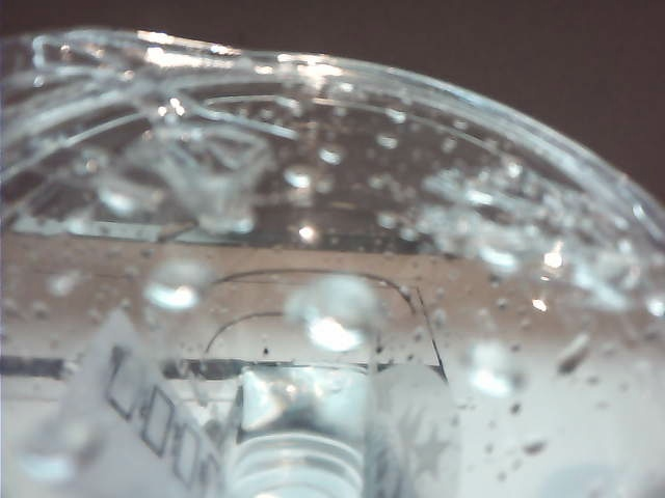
- the surface at [496, 78] distance to camera (metres): 0.324
- viewer distance to the surface at [479, 130] (metres): 0.470
- the surface at [4, 40] vs the surface at [640, 160] closest: surface at [4, 40]
